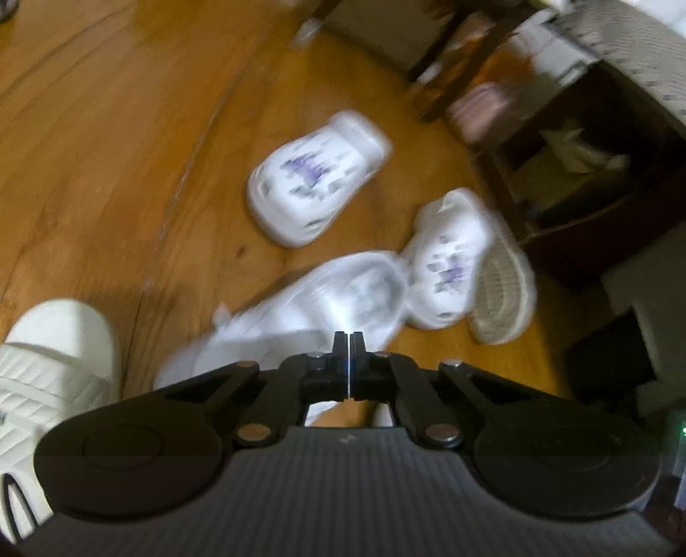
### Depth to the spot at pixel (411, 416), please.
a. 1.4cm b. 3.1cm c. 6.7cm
c.

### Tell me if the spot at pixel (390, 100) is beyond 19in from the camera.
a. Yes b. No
a.

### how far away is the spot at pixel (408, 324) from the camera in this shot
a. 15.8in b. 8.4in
a.

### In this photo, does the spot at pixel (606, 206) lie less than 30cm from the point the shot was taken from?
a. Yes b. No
b.

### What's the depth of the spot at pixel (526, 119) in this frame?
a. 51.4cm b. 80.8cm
b.

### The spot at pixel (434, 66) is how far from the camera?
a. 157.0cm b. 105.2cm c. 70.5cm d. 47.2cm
b.

